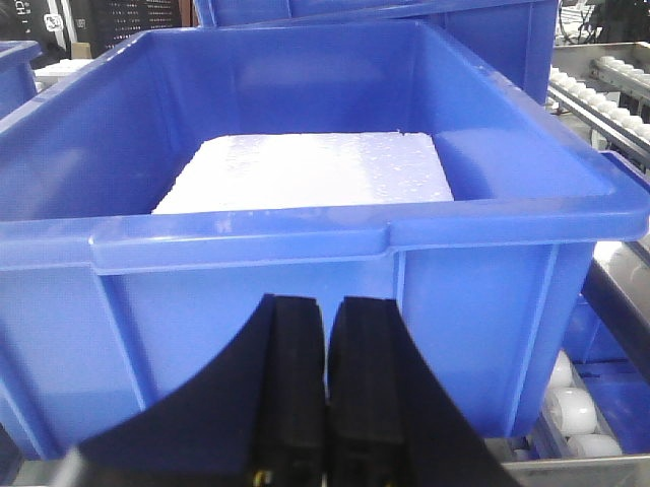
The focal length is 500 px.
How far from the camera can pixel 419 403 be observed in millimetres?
82

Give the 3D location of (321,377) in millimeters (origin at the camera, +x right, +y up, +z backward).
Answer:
(1, -28, -88)

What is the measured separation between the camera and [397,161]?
0.473m

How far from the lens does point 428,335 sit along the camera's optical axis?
0.848 feet

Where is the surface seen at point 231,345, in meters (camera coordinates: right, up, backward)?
(-0.015, -0.023, -0.093)

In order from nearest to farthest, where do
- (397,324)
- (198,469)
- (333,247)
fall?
1. (198,469)
2. (397,324)
3. (333,247)

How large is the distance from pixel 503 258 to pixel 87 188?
1.041 ft

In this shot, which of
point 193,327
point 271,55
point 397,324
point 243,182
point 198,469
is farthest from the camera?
point 271,55

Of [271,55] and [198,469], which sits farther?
[271,55]

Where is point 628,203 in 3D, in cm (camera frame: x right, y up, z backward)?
(12.9, 0.7, -20.7)

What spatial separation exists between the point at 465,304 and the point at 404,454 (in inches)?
7.33

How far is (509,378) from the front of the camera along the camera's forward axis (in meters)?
0.278

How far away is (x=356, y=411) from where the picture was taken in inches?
3.09

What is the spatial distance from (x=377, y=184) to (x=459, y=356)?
0.647 ft

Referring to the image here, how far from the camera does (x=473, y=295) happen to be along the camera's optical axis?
9.65 inches

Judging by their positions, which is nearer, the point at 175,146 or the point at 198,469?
the point at 198,469

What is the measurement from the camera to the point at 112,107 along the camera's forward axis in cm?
46.6

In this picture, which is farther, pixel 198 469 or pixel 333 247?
pixel 333 247

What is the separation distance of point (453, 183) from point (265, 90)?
0.294 meters

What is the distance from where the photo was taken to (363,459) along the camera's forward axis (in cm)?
7.5

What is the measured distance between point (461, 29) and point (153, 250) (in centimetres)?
53.2

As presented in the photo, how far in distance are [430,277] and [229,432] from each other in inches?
7.05

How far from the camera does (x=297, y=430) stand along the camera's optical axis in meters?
0.076
